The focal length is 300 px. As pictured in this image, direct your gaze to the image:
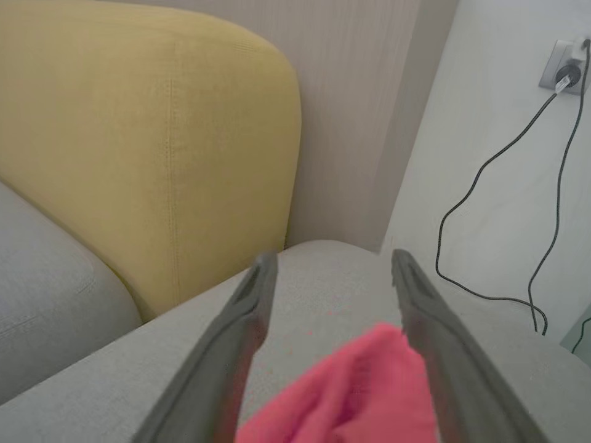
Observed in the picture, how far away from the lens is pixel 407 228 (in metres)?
0.771

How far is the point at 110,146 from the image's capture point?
0.435 meters

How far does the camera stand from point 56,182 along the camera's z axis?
550mm

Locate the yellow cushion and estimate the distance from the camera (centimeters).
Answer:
[122,123], 41.3 centimeters

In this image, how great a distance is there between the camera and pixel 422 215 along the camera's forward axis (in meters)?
0.737

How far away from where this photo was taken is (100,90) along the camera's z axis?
0.423m

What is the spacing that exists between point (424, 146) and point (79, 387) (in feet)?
2.413

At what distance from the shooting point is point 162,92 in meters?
0.395

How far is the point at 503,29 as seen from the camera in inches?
21.17

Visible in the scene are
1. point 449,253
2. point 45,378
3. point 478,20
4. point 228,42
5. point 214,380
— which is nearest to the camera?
point 214,380

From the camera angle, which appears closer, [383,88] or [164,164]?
[164,164]

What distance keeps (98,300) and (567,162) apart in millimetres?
854

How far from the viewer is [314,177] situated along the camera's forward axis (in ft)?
2.104

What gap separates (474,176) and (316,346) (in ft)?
1.801

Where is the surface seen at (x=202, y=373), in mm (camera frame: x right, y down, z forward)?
(-20, 32, 65)

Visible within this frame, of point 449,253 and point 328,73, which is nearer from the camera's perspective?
point 328,73

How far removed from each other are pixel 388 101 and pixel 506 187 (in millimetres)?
339

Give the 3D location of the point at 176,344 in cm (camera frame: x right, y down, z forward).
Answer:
(-12.4, 13.0, 32.5)
